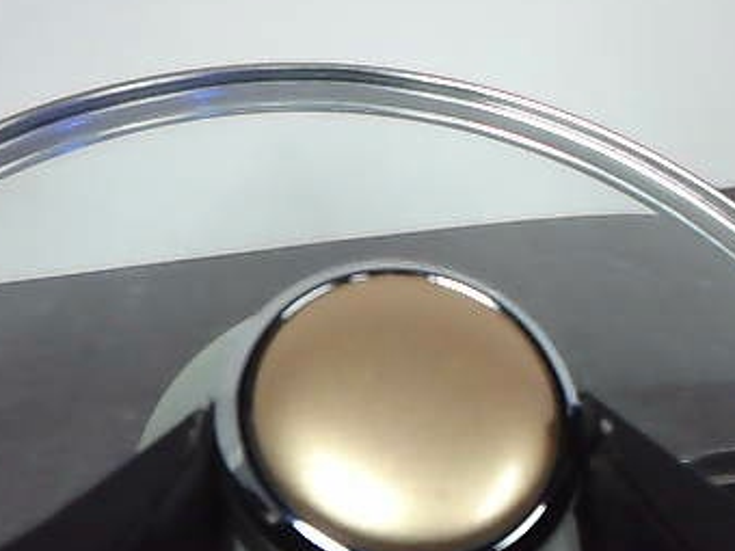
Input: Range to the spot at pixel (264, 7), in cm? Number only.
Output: 75.6
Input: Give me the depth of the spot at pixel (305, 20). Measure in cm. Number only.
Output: 76.5
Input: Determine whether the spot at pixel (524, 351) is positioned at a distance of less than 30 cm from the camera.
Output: Yes.
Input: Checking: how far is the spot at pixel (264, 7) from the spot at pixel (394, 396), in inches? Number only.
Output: 27.1
